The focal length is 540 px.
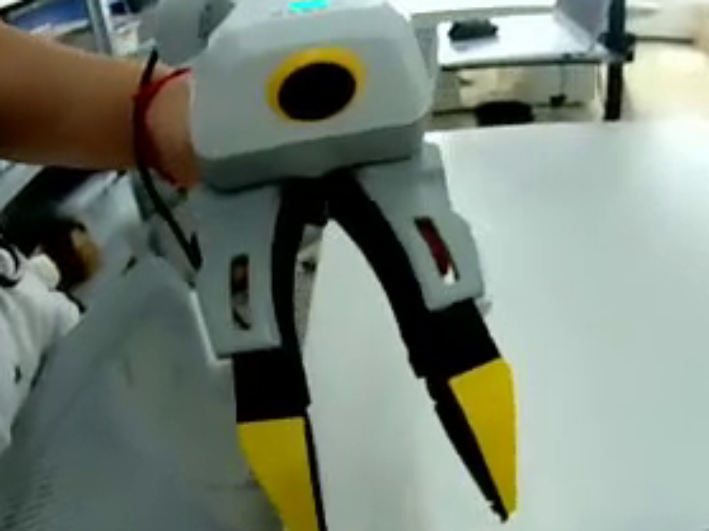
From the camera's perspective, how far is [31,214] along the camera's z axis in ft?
5.257

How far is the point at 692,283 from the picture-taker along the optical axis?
0.441 meters

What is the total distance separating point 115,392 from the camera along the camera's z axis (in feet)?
1.013

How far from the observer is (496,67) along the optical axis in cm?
78.8

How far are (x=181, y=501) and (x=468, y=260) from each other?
0.816ft

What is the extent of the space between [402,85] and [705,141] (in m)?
0.756

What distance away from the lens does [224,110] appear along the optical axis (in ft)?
0.497

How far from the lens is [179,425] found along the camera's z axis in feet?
1.101

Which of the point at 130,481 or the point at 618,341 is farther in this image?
the point at 618,341

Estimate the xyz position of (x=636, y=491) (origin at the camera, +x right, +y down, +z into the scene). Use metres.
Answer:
(0.178, 0.144, 0.290)

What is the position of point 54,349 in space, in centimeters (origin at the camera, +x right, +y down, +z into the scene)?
(-18.1, 4.4, 28.5)

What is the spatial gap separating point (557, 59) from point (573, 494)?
691mm

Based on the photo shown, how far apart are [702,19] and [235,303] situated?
497.9 cm

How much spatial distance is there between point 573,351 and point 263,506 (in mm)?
266

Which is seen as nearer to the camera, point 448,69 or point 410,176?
point 410,176

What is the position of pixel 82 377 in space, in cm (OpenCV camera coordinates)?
(-16.7, 6.2, 29.4)

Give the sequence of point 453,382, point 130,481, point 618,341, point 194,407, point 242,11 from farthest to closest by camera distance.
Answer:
point 618,341
point 194,407
point 130,481
point 453,382
point 242,11

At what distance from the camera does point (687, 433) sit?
0.315m

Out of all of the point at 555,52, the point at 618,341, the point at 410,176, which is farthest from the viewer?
the point at 555,52

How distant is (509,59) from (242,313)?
753 mm

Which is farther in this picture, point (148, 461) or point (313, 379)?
point (313, 379)

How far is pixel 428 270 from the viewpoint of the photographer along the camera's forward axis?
0.176 m

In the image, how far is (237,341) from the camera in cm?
16.5
